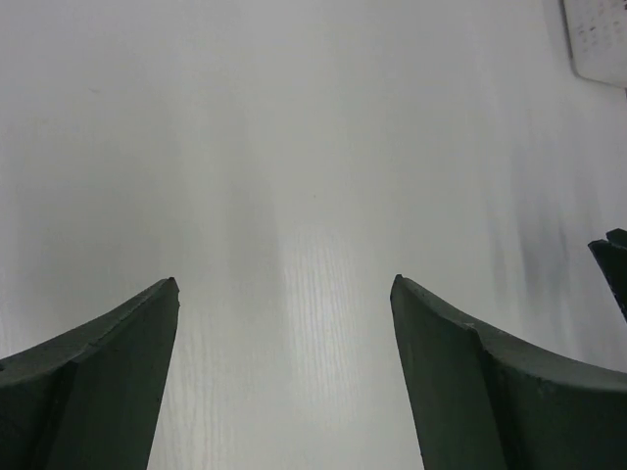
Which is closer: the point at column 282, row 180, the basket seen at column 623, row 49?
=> The point at column 282, row 180
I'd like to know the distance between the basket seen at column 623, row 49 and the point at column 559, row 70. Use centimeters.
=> 6.4 centimeters
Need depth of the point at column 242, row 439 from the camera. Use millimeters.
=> 256 millimeters
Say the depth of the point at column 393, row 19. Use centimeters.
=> 38.1 centimeters
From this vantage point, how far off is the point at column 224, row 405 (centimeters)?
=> 25.2 centimeters
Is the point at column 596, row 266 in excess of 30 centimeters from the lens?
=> Yes
